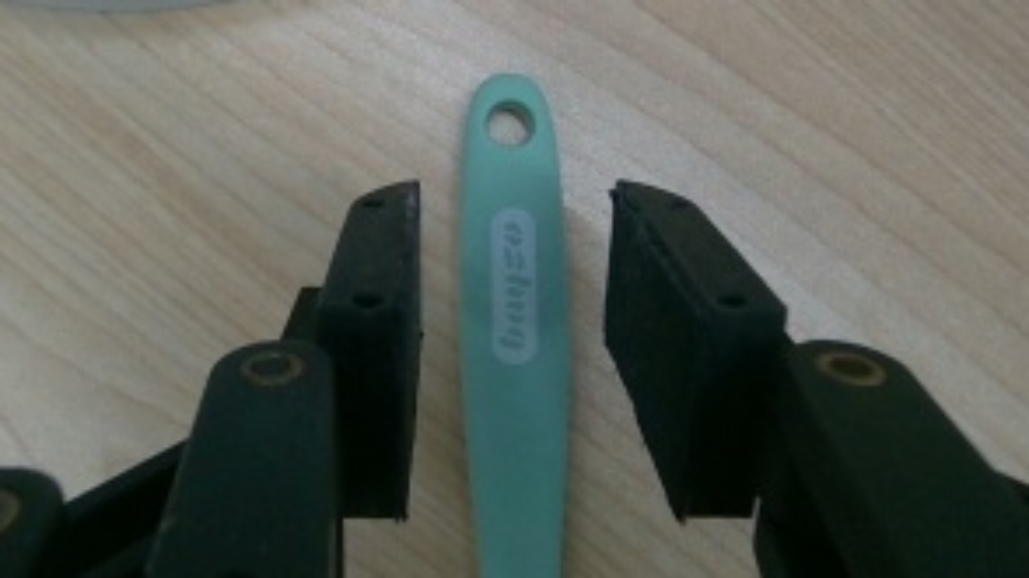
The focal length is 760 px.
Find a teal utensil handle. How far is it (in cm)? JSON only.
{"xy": [516, 460], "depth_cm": 12.0}
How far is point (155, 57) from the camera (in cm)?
13.2
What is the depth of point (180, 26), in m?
0.132
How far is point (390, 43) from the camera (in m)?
0.131
